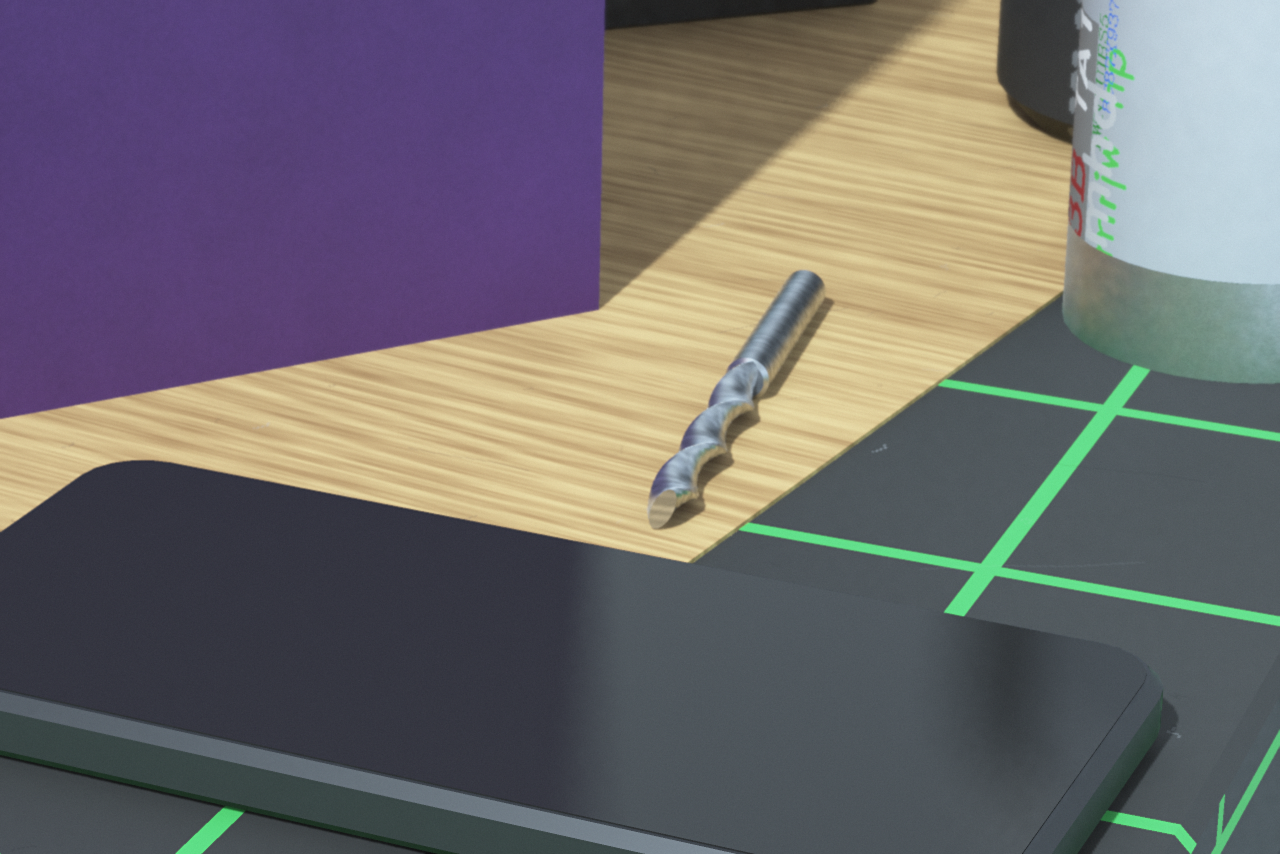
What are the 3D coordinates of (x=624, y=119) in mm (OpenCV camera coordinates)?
(-3, -51, 681)

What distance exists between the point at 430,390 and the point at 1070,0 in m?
0.15

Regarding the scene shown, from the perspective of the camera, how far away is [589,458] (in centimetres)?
54.8

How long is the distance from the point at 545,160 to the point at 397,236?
0.03 meters

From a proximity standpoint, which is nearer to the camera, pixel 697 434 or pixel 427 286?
pixel 697 434

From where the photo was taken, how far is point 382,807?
0.45m

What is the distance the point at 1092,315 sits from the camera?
0.59 meters

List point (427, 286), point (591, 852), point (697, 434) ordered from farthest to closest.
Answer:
point (427, 286) > point (697, 434) > point (591, 852)

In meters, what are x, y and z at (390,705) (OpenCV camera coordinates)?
(-0.028, 0.031, 0.461)

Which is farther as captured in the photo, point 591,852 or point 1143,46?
point 1143,46

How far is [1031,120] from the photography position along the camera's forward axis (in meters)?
0.69

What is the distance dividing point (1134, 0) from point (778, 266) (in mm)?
77

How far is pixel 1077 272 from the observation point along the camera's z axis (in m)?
0.59

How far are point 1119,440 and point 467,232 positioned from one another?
0.10 meters

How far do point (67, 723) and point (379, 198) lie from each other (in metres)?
0.14

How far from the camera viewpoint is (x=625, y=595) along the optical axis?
0.49 metres

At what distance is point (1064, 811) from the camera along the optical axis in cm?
44.2

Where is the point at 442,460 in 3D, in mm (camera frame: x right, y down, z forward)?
(-26, 4, 547)

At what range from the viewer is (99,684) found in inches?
18.28

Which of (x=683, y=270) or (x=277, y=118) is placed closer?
(x=277, y=118)

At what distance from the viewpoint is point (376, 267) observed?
0.58m

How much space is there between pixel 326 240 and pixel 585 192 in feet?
0.14

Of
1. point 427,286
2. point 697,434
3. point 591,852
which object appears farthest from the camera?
point 427,286
